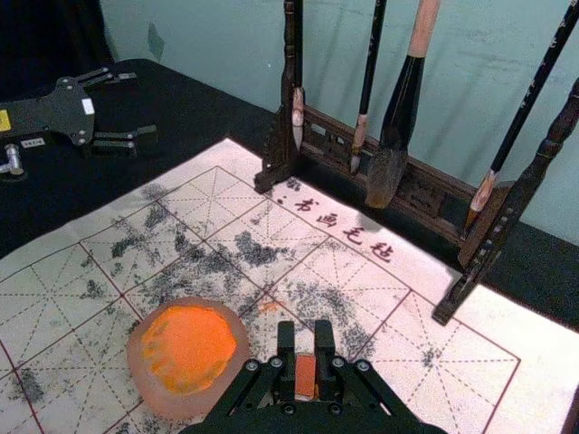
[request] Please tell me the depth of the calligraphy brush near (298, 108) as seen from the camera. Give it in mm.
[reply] 374
